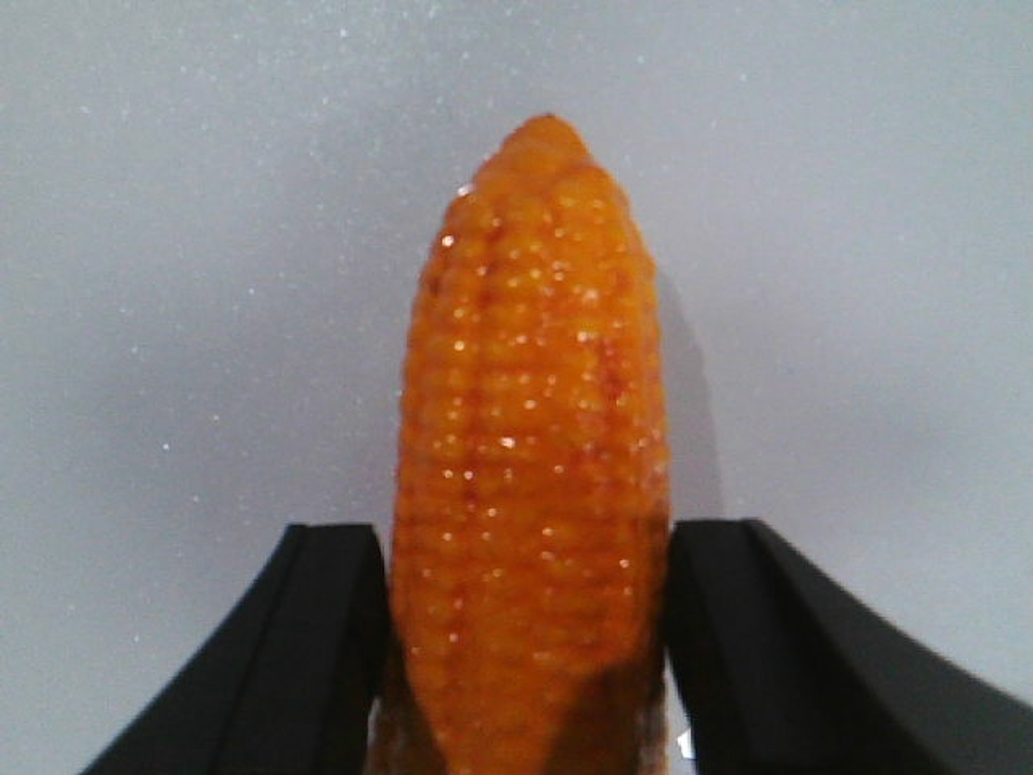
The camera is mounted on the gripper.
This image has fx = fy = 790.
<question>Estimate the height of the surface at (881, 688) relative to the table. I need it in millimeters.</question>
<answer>Around 65 mm</answer>
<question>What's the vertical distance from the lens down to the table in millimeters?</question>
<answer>Around 141 mm</answer>
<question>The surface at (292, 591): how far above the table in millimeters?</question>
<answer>Around 51 mm</answer>
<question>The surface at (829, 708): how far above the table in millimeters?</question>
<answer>Around 60 mm</answer>
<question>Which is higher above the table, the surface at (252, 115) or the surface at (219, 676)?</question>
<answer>The surface at (219, 676)</answer>
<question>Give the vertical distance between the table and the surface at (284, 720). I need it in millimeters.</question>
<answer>Around 69 mm</answer>
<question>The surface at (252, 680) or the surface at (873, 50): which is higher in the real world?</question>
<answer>The surface at (252, 680)</answer>
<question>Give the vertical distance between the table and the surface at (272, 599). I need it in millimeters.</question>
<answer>Around 53 mm</answer>
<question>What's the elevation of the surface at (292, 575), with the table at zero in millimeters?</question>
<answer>Around 48 mm</answer>
